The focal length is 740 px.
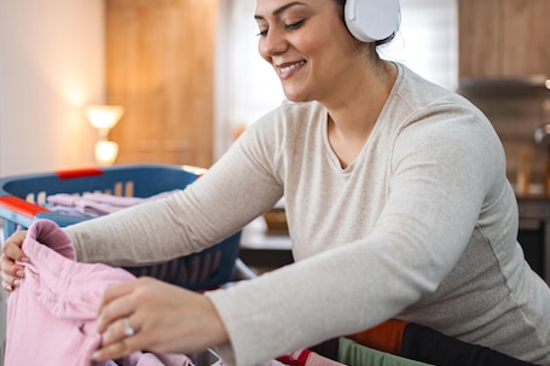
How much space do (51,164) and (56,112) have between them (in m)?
0.37

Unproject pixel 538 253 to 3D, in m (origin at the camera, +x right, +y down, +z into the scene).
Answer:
(1.74, 0.46, 4.98)

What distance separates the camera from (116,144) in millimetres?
5778

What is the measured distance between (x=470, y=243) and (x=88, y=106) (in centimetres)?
469

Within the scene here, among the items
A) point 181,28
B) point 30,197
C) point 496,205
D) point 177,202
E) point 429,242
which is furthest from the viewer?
point 181,28

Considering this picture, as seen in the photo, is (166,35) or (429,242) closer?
(429,242)

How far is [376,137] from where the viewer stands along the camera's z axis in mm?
1108

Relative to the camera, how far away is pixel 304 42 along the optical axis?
42.8 inches

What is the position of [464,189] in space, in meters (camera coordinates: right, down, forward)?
(0.23, 0.01, 0.89)

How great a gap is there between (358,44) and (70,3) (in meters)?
4.54

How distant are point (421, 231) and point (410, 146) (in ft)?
0.60

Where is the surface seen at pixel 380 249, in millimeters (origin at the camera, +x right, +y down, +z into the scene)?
(112, 71, 795)

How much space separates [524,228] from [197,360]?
4.19 metres

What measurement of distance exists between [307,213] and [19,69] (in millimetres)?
3787

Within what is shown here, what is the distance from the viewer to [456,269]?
1.09m

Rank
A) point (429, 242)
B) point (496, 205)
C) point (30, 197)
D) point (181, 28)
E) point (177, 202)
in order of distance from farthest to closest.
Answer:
point (181, 28) > point (30, 197) > point (177, 202) > point (496, 205) > point (429, 242)

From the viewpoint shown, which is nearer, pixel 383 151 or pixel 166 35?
pixel 383 151

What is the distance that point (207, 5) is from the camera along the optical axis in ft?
18.3

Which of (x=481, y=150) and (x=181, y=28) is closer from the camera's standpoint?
(x=481, y=150)

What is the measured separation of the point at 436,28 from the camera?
581 cm

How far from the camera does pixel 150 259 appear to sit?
128 centimetres

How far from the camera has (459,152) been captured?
3.04ft

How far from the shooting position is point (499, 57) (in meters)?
5.41
